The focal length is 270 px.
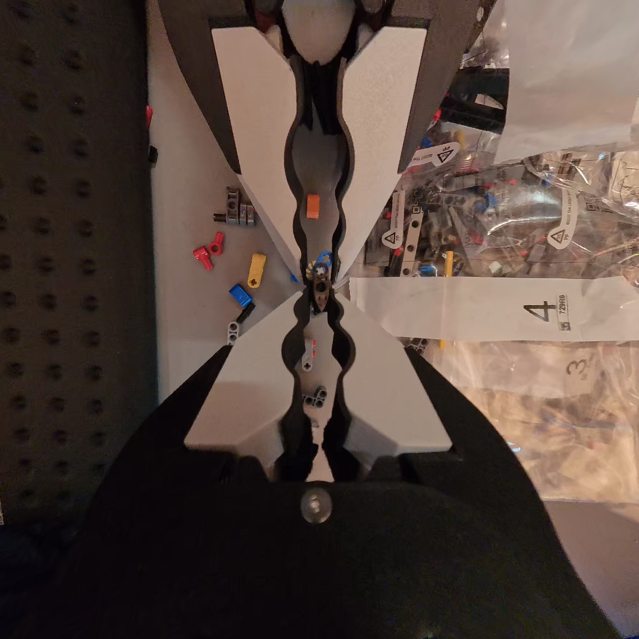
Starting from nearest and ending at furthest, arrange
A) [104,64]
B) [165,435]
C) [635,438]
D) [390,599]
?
[390,599] → [165,435] → [104,64] → [635,438]

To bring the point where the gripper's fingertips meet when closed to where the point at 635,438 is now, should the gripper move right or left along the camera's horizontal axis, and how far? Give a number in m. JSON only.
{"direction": "right", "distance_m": 0.209}

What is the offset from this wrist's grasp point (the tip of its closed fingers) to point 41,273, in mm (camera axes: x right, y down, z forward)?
(-163, -12, 4)

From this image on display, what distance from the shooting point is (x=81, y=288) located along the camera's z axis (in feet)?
0.523

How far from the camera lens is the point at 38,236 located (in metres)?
0.154

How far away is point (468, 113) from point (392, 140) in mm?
85

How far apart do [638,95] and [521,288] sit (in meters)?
0.100

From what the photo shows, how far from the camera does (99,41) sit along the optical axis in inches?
5.70

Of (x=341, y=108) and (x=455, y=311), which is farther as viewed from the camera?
(x=455, y=311)

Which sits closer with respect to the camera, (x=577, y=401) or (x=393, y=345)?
(x=393, y=345)

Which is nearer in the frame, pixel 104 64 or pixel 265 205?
pixel 265 205

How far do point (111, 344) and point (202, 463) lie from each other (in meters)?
0.148

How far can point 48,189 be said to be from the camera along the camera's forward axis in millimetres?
151

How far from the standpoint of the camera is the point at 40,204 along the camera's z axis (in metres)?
0.152

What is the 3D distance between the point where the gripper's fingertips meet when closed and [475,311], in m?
0.101

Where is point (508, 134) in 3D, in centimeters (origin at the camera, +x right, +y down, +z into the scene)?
(8.4, -8.2, 11.9)

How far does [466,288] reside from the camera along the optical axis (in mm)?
168

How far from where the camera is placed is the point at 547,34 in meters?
0.098

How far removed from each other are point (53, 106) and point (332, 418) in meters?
0.252

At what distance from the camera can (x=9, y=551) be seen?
0.167 meters

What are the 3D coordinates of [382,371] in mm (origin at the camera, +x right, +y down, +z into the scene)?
(20, 16, 84)

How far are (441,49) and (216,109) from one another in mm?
76

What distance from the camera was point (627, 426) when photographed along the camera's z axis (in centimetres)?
17.8

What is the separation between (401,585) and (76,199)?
8.55 inches

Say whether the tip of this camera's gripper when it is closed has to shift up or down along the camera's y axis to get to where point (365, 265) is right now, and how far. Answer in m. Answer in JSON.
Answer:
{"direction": "up", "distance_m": 0.024}

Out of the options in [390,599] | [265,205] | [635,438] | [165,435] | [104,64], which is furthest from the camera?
[635,438]

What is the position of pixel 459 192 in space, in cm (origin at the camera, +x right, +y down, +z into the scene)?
(9.1, -8.3, 17.5)
